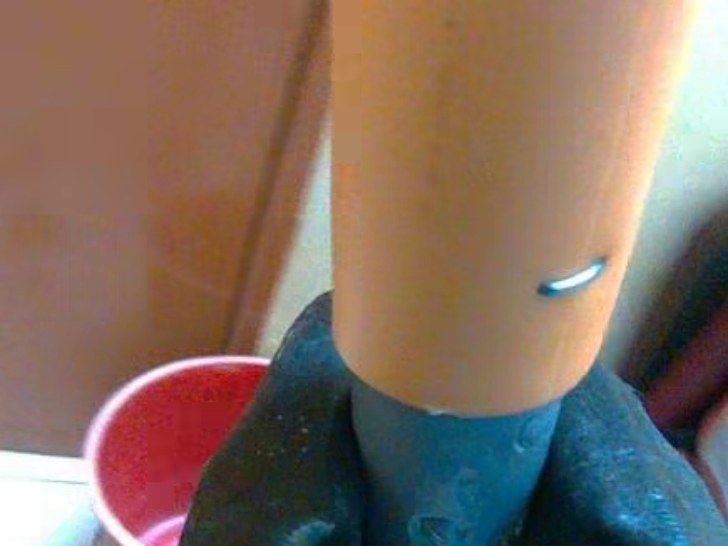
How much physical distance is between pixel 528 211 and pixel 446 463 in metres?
0.023

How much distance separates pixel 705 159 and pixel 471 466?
812mm

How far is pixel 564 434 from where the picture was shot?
0.216 ft

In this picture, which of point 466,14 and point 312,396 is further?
point 312,396

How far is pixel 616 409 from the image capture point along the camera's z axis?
0.216 feet

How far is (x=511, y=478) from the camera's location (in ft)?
0.206

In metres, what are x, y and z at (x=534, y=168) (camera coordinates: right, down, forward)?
(0.013, -0.008, 0.053)

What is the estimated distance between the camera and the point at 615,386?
2.72 inches

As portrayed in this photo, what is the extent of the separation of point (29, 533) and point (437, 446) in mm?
889

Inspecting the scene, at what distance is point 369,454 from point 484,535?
15 millimetres

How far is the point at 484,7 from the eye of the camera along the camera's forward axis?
47mm

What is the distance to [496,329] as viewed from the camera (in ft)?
0.181

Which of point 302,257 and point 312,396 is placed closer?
point 312,396

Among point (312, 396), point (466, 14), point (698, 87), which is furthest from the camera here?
point (698, 87)

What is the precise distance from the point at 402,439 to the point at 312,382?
13 mm

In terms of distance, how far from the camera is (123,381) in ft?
2.724

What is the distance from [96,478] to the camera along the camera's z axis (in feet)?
1.964

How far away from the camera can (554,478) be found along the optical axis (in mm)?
64

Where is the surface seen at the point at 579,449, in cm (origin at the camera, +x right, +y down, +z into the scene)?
(2.0, 1.7, 6.3)

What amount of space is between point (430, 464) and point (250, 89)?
591mm

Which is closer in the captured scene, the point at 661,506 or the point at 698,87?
the point at 661,506

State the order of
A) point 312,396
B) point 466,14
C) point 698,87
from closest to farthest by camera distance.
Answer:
point 466,14, point 312,396, point 698,87

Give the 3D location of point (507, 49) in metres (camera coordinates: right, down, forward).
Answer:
(0.010, -0.016, 0.048)
